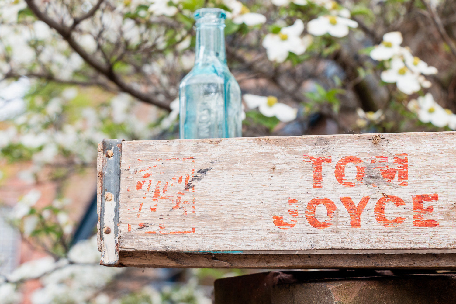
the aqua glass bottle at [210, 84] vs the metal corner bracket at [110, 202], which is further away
aqua glass bottle
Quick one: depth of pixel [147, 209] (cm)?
50.7
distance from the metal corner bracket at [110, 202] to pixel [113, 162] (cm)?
3.4
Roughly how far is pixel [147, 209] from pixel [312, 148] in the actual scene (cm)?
14.8
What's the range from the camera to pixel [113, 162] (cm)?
51.6
